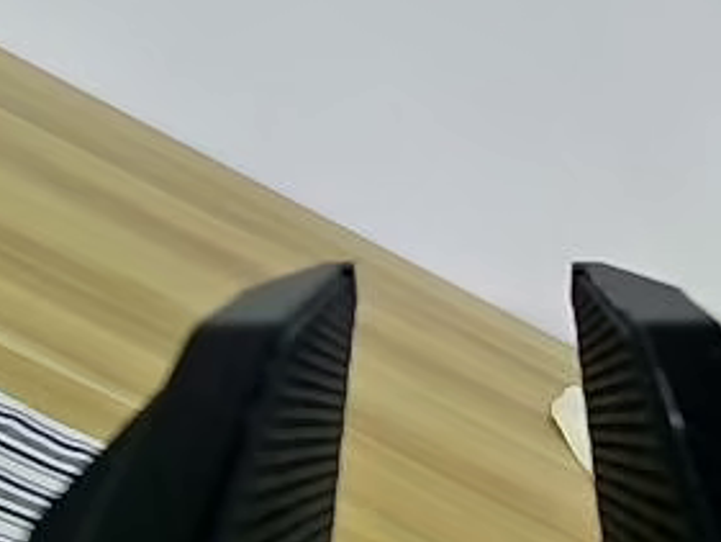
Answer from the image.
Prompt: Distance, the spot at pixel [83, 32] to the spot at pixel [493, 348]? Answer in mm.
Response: 464 mm or so.

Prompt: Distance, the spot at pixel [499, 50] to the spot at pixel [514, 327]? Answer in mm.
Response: 269 mm or so.

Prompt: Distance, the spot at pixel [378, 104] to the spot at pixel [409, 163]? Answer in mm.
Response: 62 mm or so.

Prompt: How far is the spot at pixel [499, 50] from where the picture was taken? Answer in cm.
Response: 69.2 cm from the camera.

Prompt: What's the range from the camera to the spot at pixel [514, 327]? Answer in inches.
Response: Close to 30.4 in.

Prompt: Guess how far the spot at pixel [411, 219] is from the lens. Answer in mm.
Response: Looks like 741 mm.

